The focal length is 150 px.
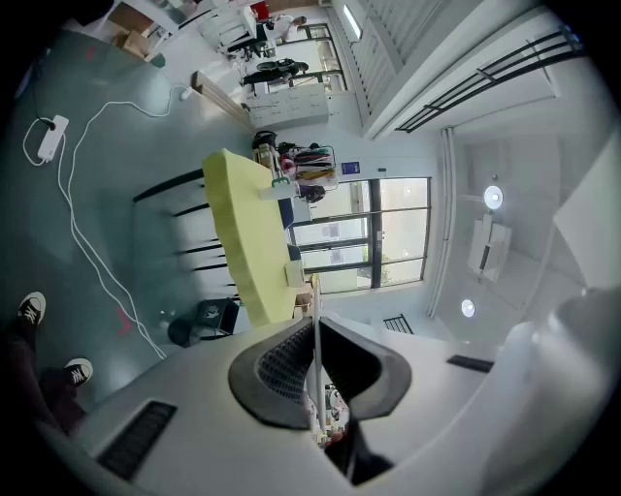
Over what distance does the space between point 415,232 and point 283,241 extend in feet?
15.043

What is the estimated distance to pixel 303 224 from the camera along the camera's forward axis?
417.9 cm

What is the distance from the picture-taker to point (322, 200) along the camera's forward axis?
390.7cm

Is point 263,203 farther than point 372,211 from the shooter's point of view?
No

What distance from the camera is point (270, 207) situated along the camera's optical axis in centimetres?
100.8

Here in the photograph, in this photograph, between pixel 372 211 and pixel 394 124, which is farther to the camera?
pixel 372 211

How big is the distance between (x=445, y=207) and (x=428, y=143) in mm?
1905

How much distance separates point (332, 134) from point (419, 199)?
123.03 inches

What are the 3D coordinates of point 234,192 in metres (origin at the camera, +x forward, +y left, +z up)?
(0.571, 0.338, 0.240)

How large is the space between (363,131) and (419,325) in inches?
249.16

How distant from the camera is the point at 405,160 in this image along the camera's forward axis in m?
3.192

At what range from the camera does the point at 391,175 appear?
3.372m

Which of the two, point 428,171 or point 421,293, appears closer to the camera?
point 428,171

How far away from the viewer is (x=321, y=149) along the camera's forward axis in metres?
2.956

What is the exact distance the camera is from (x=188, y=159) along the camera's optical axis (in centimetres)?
106.2

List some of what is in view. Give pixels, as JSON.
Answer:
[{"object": "plate", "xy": [315, 291]}]

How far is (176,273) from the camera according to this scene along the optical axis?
0.884 m

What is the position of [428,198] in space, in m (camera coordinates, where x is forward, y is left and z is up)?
(3.697, -3.576, 1.524)
